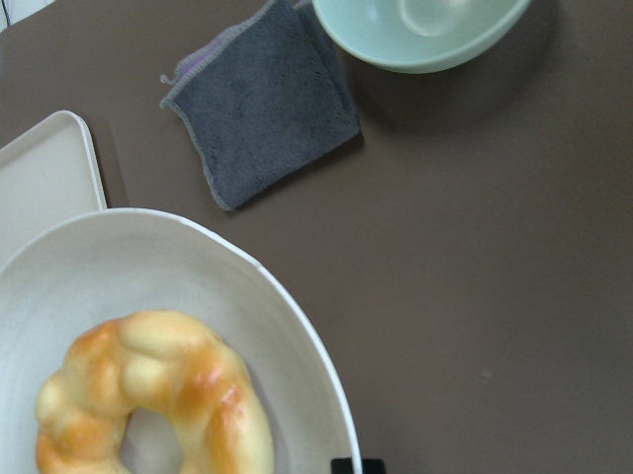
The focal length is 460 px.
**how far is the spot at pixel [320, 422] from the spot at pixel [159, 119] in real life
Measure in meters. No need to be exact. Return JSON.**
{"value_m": 0.31}

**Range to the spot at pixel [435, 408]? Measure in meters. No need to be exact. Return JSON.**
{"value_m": 0.29}

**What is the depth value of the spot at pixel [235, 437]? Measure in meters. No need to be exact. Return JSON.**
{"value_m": 0.16}

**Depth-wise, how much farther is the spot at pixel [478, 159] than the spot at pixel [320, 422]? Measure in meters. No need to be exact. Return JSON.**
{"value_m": 0.12}

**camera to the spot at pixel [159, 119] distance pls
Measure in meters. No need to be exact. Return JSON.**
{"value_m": 0.39}

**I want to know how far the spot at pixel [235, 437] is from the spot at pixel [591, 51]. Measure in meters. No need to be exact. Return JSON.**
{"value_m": 0.27}

